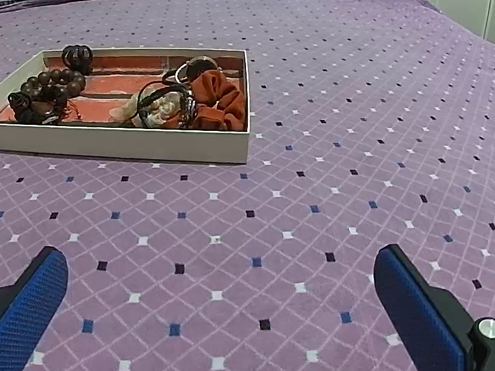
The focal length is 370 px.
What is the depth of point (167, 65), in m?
0.560
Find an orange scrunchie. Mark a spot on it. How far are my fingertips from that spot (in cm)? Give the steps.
Where the fingertips would meet: at (219, 248), depth ≈ 12.9 cm
Orange scrunchie: at (218, 99), depth ≈ 40.6 cm
Forward = object depth − fingertip depth = 40.6 − 12.9 = 27.7 cm
Right of the fingertips ≈ 0.1 cm
Down from the fingertips ≈ -8.7 cm
Distance = √(forward² + right² + down²) = √(27.7² + 0.1² + (-8.7)²) = 29.0 cm
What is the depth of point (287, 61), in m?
0.594
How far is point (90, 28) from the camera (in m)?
0.774
